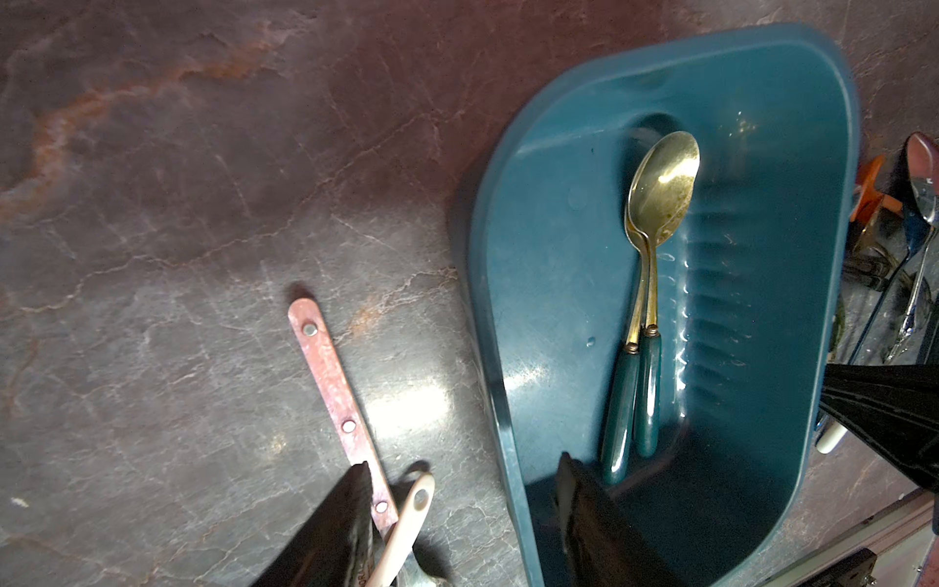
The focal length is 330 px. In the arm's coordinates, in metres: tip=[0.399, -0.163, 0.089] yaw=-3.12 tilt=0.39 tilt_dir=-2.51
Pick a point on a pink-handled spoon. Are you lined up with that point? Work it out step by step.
Pink-handled spoon: pixel (335, 387)
Where the gripper would land: (418, 363)
Error right in the picture ≈ -0.038 m
Error up in the picture ≈ 0.000 m
Picture right, in the arm's axes = (cos(yaw), sin(yaw)) = (cos(-3.12), sin(-3.12)) = (-1.000, -0.022)
Picture up, in the arm's axes = (-sin(yaw), cos(yaw)) = (0.022, -1.000)
Move = error right · picture right + error up · picture up = -0.038 · (-1.000, -0.022) + 0.000 · (0.022, -1.000) = (0.038, 0.001) m
Goal = tip + move = (0.399, -0.163) + (0.038, 0.001) = (0.437, -0.162) m
Distance to move = √(0.038² + 0.001²) = 0.038 m
Lined up (within 0.02 m)? 0.038 ≥ 0.02, so no
